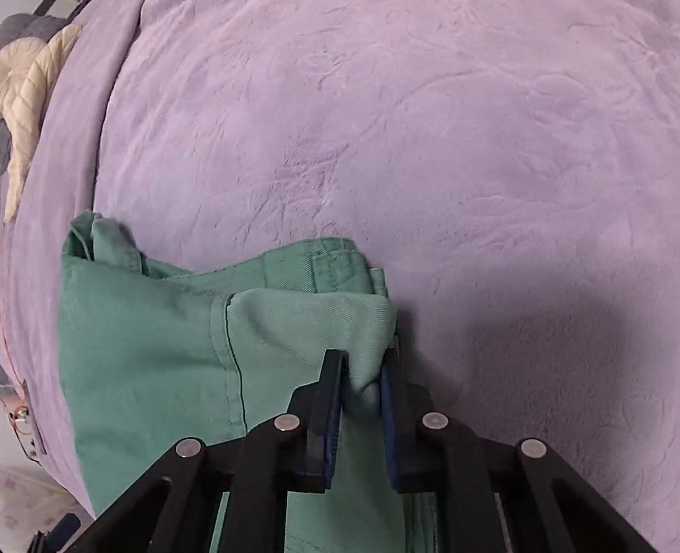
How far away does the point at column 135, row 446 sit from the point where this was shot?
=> 14.7 cm.
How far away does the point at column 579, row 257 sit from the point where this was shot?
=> 10.8 cm.
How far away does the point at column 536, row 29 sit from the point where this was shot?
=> 11.0 cm.
